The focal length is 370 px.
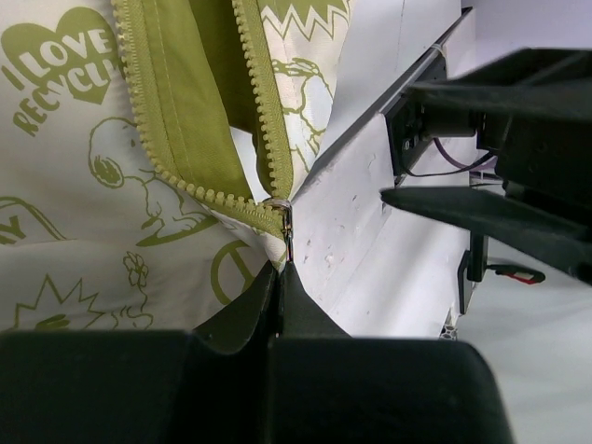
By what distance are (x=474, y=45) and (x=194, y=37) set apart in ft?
2.059

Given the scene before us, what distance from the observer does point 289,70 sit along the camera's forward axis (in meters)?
0.140

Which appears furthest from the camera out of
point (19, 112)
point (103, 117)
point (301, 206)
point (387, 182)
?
point (387, 182)

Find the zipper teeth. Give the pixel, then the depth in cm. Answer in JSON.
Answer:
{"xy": [264, 100], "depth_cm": 13.4}

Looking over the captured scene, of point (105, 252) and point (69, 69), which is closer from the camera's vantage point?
point (69, 69)

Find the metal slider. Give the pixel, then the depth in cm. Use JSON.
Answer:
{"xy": [285, 219], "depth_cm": 13.4}

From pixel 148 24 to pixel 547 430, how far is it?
138.6 centimetres

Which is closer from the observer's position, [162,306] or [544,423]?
[162,306]

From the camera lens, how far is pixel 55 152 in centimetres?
13.6

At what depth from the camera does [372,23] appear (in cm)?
33.8

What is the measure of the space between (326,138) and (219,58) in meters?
0.156

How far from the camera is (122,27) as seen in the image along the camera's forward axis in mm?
135

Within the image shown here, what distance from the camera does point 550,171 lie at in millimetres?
166

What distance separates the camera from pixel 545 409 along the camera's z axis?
1.066 m

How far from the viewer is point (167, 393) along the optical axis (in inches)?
1.20

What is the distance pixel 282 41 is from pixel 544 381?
4.330ft

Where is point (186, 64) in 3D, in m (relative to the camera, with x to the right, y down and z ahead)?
(-0.043, -0.062, 0.142)

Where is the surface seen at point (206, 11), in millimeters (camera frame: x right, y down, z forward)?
(-37, -86, 148)

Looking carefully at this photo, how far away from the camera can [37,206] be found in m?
0.139
